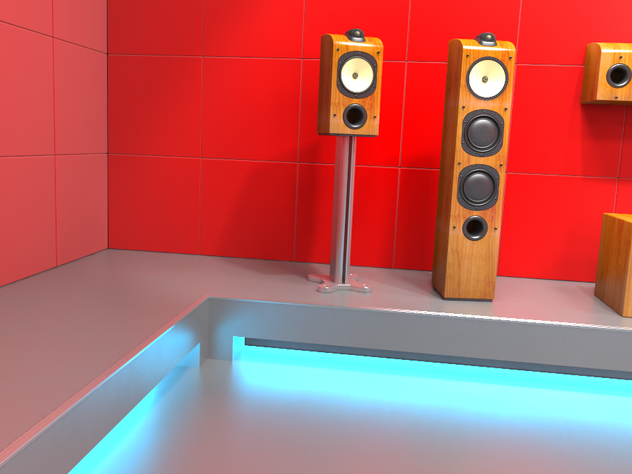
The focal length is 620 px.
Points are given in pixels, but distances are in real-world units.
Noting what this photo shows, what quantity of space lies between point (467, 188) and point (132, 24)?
1858 millimetres

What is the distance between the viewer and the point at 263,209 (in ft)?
10.2

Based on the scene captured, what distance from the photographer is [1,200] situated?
234 cm

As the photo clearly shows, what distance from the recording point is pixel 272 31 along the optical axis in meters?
2.97

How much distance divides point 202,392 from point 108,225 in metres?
1.46

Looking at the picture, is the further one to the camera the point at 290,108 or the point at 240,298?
the point at 290,108

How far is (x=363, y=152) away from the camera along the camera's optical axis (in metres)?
3.00

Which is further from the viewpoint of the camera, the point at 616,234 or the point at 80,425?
the point at 616,234

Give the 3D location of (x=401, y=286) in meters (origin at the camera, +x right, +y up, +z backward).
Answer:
(0.37, -0.21, -2.70)

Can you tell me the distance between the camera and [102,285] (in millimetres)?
2480

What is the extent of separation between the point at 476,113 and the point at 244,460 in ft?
4.98

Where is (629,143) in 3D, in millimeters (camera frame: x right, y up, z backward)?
(1434, 430, -2836)

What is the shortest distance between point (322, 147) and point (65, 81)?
121 centimetres

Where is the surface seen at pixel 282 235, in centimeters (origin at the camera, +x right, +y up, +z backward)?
(-17, 1, -311)

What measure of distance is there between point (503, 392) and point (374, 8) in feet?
5.93

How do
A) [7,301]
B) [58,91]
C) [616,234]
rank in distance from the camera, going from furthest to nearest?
[58,91] > [616,234] > [7,301]

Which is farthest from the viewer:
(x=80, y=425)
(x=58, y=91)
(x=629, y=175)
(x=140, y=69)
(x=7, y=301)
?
(x=140, y=69)

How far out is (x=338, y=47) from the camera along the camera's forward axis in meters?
2.38

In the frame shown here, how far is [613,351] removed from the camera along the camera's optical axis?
7.24ft

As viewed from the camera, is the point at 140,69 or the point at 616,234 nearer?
the point at 616,234

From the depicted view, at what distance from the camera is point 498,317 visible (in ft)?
7.41

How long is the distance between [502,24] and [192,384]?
82.0 inches

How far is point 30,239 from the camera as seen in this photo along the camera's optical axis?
2.55 metres
